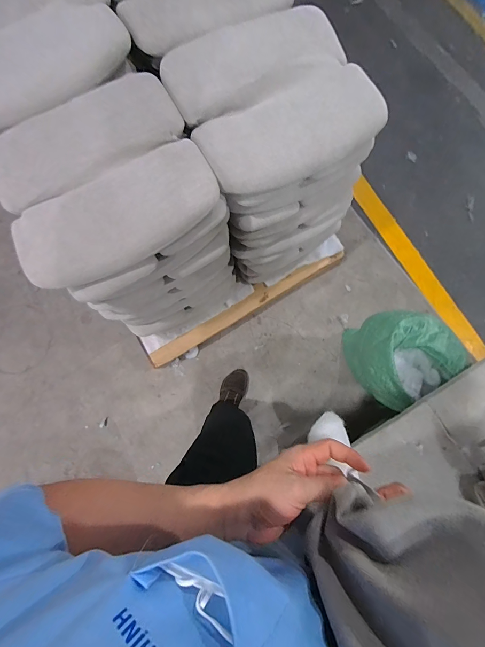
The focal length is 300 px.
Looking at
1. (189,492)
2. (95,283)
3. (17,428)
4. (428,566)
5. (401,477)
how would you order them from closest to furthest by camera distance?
(428,566)
(189,492)
(401,477)
(95,283)
(17,428)

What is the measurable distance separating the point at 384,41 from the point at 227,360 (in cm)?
222.8

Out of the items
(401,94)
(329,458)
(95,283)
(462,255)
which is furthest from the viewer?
(401,94)

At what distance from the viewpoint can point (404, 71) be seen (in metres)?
1.756

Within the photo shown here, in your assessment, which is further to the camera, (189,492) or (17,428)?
(17,428)

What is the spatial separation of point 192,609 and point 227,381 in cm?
112.0

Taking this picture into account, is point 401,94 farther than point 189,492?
Yes

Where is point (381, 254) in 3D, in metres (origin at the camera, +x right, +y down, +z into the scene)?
(0.675, -0.340, 1.472)

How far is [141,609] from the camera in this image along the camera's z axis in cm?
19.1

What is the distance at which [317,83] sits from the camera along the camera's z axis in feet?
2.307

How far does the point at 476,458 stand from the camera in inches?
22.73

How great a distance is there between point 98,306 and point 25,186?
12.24 inches

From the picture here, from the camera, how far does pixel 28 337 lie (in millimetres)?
1419

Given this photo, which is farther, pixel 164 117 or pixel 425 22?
pixel 425 22

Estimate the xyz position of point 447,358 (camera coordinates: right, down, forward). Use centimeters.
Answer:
(48.4, 8.1, 72.3)

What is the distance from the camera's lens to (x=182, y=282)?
35.36 inches

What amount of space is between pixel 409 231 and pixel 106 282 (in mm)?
1555

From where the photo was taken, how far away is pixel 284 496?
307mm

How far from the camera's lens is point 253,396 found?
135.2 cm

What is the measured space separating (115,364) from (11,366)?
478mm

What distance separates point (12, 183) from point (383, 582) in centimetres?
92.0

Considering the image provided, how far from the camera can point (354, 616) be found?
278 mm

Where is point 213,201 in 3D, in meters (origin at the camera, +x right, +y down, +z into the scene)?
(-0.063, -0.264, 0.650)
